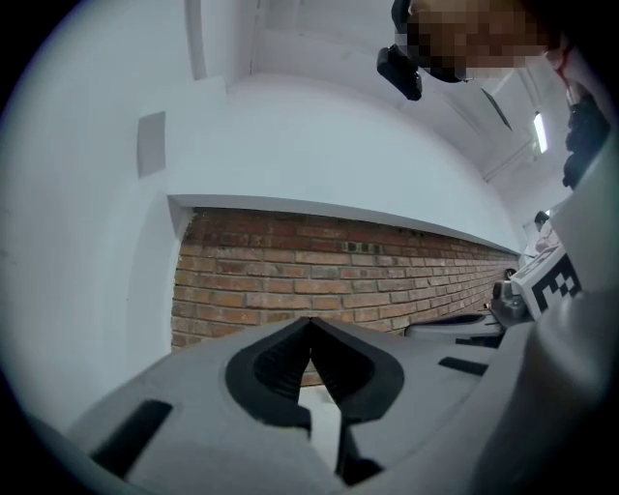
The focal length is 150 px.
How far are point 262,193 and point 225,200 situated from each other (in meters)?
0.14

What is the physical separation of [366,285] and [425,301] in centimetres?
38.5

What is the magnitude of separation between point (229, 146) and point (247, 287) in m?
0.57

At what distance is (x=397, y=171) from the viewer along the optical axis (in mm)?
666

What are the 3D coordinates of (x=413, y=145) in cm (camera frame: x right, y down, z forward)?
(81.9, -78.2, 86.4)

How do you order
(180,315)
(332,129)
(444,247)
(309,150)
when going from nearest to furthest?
(180,315)
(309,150)
(332,129)
(444,247)

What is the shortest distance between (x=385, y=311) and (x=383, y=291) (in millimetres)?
90

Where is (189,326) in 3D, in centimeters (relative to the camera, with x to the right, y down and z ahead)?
(-42.9, 29.2, 39.6)

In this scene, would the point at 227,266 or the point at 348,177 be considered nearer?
the point at 227,266

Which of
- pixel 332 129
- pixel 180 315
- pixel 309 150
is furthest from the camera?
pixel 332 129

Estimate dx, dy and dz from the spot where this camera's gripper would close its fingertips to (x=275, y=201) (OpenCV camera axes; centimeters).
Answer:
(-12.5, -20.6, 38.2)

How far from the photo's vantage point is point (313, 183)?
51.2 centimetres

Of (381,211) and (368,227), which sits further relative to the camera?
(368,227)

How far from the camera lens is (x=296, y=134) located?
1.942 ft

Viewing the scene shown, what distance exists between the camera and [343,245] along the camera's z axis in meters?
0.63

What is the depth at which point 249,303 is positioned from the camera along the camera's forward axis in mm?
474

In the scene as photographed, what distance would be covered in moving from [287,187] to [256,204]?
0.421ft

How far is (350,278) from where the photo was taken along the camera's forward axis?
22.86 inches

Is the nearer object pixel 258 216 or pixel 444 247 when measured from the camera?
pixel 258 216

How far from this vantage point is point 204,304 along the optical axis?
438 mm

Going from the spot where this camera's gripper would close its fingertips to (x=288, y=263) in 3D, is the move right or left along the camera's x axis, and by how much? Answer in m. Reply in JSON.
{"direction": "left", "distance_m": 0.085}

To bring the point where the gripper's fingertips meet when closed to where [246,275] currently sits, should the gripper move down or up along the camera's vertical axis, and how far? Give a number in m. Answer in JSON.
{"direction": "down", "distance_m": 0.057}

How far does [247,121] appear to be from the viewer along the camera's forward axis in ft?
1.88

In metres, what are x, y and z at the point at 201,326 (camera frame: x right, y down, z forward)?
(-0.378, 0.288, 0.409)

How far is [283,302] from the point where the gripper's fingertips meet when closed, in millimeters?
430

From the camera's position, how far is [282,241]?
578 mm

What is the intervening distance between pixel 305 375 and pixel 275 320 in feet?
0.77
